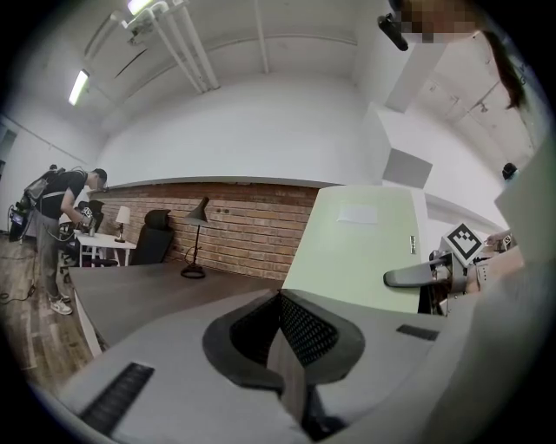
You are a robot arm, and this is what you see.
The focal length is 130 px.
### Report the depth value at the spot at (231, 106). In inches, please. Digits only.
40.4

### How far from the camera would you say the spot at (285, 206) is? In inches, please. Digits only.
36.9

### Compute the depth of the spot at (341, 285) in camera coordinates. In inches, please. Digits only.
8.3

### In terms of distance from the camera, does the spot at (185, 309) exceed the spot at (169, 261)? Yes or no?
No

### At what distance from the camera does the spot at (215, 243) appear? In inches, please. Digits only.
36.5

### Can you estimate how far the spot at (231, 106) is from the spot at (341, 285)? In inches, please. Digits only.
64.5

